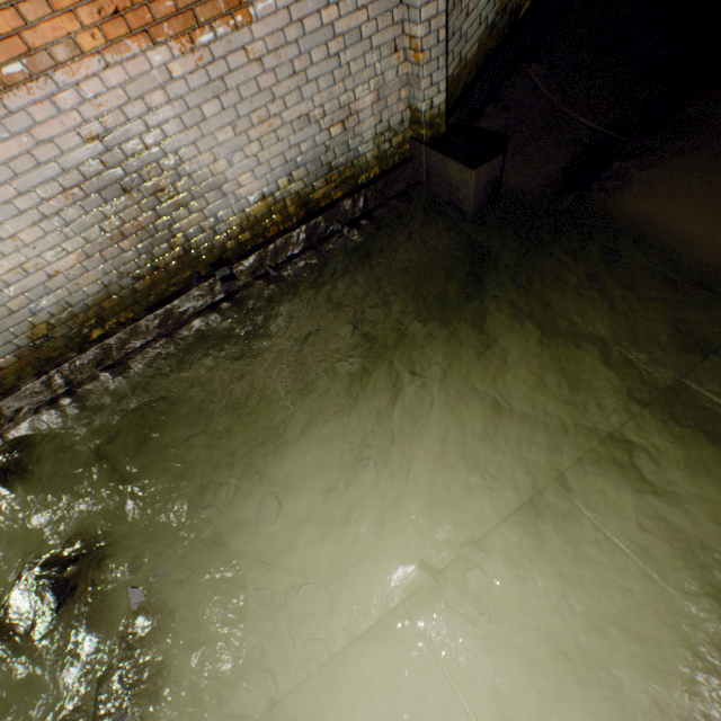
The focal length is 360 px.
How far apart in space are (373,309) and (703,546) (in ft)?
9.30

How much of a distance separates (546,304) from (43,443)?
15.6ft

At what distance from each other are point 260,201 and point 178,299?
46.8 inches

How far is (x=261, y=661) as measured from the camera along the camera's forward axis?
92.7 inches

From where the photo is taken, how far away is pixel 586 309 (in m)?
3.18

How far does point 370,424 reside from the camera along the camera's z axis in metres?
3.08

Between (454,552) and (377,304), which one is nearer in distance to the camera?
(454,552)

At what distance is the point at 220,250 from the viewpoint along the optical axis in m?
3.40

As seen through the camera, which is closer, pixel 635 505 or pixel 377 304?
pixel 635 505

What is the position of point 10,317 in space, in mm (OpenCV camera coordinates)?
(-2748, -341, 2832)

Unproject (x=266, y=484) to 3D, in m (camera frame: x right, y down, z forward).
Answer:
(-0.78, 1.03, 2.99)

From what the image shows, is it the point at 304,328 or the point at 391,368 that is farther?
the point at 304,328

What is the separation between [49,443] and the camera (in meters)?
3.23

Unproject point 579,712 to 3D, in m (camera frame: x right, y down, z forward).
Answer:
(1.08, 1.73, 1.77)

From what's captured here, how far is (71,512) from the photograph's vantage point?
2.93 metres

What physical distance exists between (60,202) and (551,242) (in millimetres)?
4059

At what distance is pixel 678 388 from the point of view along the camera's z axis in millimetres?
2607

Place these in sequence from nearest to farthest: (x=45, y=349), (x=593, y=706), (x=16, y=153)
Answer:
(x=593, y=706)
(x=16, y=153)
(x=45, y=349)

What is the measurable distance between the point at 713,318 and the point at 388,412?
256 centimetres

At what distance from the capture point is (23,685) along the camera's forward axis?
230 cm

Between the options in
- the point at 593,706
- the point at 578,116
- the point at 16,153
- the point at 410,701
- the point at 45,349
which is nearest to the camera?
the point at 593,706

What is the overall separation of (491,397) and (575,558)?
1.22m

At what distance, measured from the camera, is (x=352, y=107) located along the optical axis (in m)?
3.18
